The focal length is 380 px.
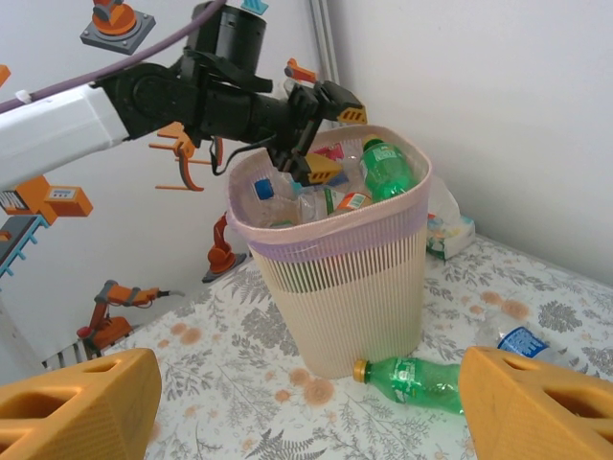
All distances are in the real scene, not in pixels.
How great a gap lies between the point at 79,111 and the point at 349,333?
401 mm

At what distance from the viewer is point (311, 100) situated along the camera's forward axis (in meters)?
0.40

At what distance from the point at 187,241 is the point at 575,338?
0.73 m

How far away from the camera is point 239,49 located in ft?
1.21

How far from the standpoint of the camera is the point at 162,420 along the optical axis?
0.58m

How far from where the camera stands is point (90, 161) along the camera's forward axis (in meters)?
0.67

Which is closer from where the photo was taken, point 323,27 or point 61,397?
point 61,397

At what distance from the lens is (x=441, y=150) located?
806 millimetres

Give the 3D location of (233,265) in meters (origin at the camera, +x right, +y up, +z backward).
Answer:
(-0.185, -0.091, -0.941)

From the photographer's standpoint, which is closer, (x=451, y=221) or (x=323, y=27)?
(x=451, y=221)

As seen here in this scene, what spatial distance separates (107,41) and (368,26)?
511 millimetres

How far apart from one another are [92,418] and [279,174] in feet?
1.75

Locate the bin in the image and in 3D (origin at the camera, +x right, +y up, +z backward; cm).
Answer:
[335, 287], at (3.4, -7.1, -45.8)

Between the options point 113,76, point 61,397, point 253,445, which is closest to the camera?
point 61,397

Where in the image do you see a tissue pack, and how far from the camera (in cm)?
(449,233), 72.5 cm

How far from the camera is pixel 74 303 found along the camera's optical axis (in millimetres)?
739

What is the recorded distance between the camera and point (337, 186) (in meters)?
0.56

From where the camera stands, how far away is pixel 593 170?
1.908 feet

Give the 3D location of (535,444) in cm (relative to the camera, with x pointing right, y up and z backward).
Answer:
(4.0, -3.7, -6.5)
